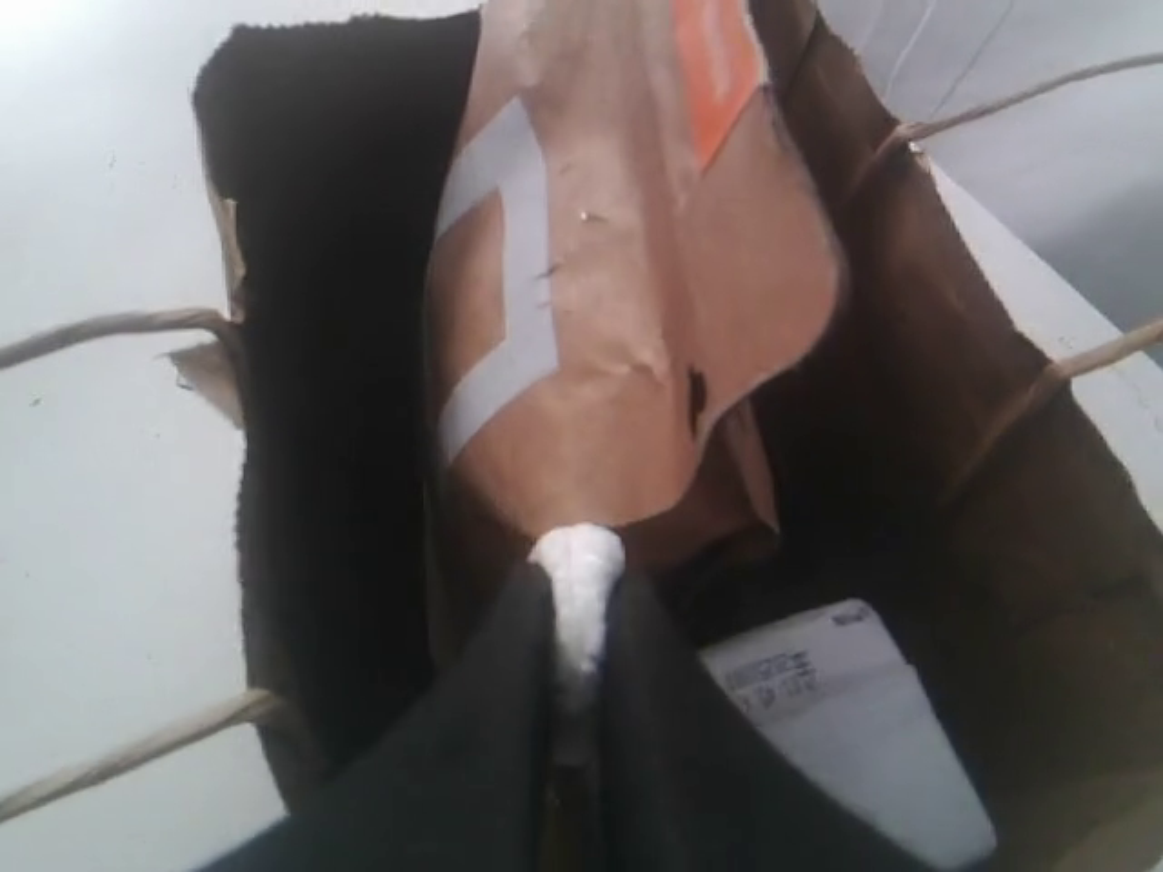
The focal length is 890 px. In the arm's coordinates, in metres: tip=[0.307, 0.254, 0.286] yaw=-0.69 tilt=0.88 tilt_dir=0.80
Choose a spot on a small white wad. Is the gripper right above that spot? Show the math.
Small white wad: pixel (578, 569)
Spot straight below the gripper: (493, 815)
Offset right in the picture ≈ -0.001 m
Offset up in the picture ≈ 0.004 m
Picture right, in the arm's axes = (cos(yaw), sin(yaw)) = (cos(-0.69), sin(-0.69)) = (0.771, -0.637)
Picture up, in the arm's axes = (-sin(yaw), cos(yaw)) = (0.637, 0.771)
Move = offset right * picture right + offset up * picture up = -0.001 * (0.771, -0.637) + 0.004 * (0.637, 0.771) = (0.002, 0.004) m
New position = tip + move = (0.307, 0.254) + (0.002, 0.004) = (0.309, 0.258) m
Length of the move = sqrt(0.002^2 + 0.004^2) = 0.004 m
Lined up (within 0.02 m)? 0.004 < 0.02, so yes
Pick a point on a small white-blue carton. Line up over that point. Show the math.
Small white-blue carton: pixel (836, 718)
Spot straight below the gripper: (493, 815)
Offset right in the picture ≈ 0.043 m
Offset up in the picture ≈ -0.006 m, ignoring height (the point only appears above the landing spot because of the viewpoint)
Picture right, in the arm's axes = (cos(yaw), sin(yaw)) = (cos(-0.69), sin(-0.69)) = (0.771, -0.637)
Picture up, in the arm's axes = (-sin(yaw), cos(yaw)) = (0.637, 0.771)
Move = offset right * picture right + offset up * picture up = 0.043 * (0.771, -0.637) + (-0.006) * (0.637, 0.771) = (0.029, -0.032) m
New position = tip + move = (0.307, 0.254) + (0.029, -0.032) = (0.336, 0.222) m
Length of the move = sqrt(0.029^2 + (-0.032)^2) = 0.043 m
Lined up to begin with (within 0.02 m)? 0.043 >= 0.02, so no
